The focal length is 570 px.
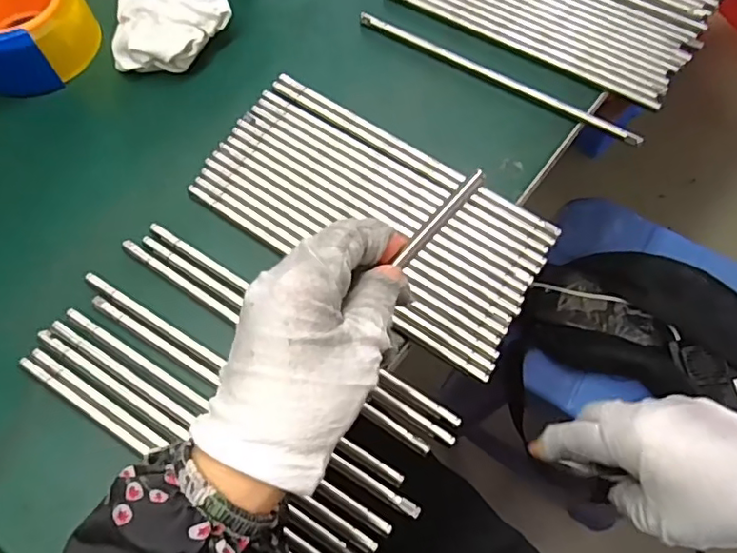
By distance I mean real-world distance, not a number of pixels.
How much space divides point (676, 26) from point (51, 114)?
19.63 inches

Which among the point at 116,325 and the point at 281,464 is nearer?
the point at 281,464

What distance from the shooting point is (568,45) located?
43.2cm

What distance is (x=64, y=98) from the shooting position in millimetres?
454

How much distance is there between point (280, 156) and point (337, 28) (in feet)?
0.435

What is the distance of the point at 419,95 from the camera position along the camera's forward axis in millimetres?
435

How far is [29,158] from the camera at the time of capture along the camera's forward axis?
1.424ft

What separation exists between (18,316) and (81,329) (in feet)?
0.144

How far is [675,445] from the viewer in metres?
0.301

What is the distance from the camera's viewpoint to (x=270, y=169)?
16.31 inches

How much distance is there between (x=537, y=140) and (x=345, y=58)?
6.62 inches

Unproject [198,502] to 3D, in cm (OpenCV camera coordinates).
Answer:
(-6.0, 8.0, 21.3)

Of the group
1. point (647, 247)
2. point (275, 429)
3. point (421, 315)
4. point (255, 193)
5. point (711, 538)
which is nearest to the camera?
point (275, 429)

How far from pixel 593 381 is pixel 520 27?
39.7 cm

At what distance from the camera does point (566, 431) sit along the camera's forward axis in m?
0.348

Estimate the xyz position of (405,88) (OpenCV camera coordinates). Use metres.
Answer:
(0.029, -0.148, 0.438)

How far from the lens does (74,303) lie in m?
0.384

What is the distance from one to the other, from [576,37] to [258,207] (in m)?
0.282

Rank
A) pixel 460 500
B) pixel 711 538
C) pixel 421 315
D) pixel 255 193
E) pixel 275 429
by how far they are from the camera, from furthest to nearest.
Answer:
pixel 460 500 → pixel 255 193 → pixel 421 315 → pixel 711 538 → pixel 275 429

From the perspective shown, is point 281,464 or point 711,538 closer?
point 281,464

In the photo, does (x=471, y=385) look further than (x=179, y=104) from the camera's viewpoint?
Yes

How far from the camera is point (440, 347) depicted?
14.13 inches

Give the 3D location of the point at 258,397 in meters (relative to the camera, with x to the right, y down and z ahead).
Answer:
(-0.041, 0.045, 0.222)
